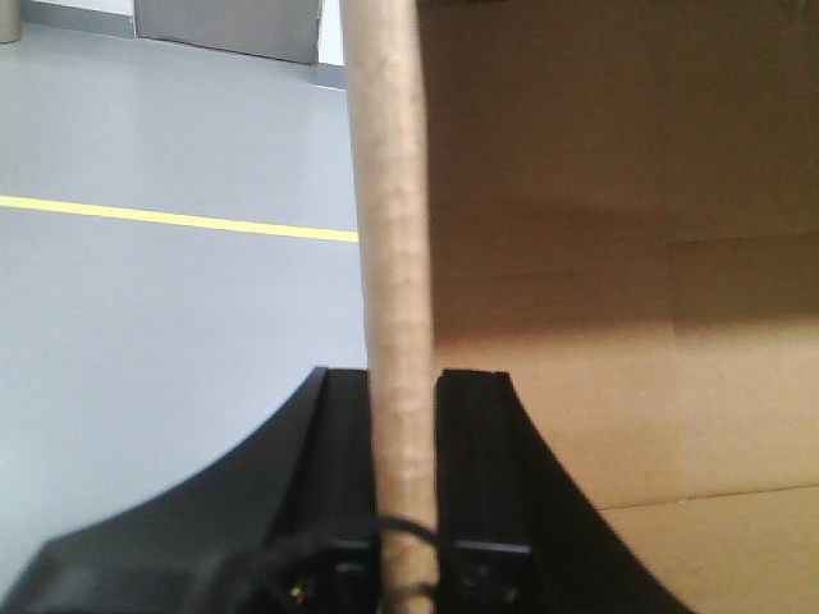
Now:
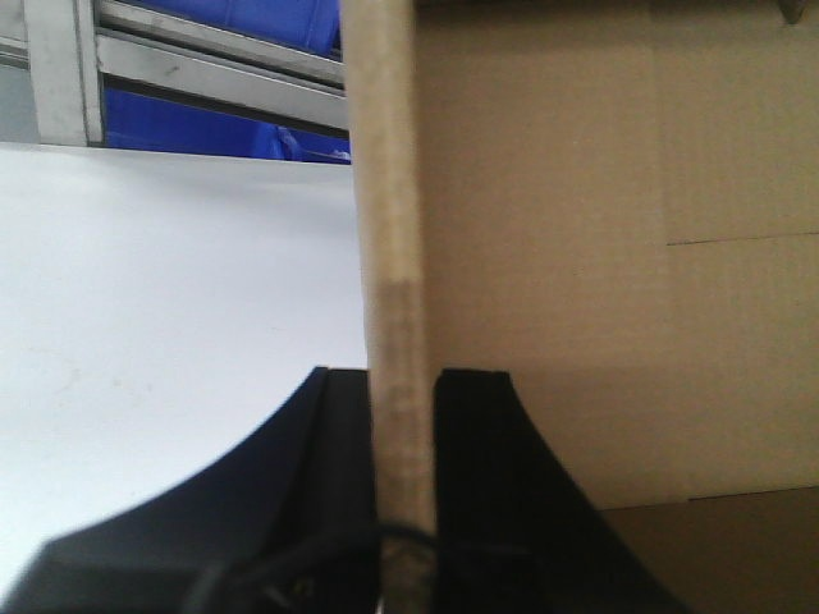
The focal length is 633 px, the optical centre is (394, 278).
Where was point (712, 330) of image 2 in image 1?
[698, 329]
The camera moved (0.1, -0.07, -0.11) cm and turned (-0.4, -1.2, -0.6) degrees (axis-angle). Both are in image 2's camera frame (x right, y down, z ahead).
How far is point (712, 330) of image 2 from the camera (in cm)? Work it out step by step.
In image 1: (698, 329)
Lens distortion: small
With the camera's turn undone = (698, 329) rotated by (0.4, 1.2, 0.6) degrees = (714, 328)
Parallax in x = 714 - 712 = 2 px, too small to triangulate
Depth by eye ≈ 30.9 cm
